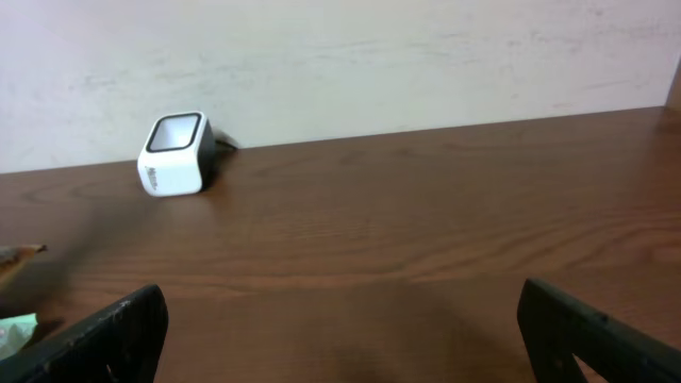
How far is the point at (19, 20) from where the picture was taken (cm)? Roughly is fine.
51
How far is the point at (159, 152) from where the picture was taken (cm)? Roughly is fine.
47
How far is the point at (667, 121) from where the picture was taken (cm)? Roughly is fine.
52
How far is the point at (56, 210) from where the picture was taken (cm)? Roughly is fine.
50
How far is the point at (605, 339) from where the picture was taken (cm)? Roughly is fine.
7
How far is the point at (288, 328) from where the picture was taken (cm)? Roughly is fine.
28
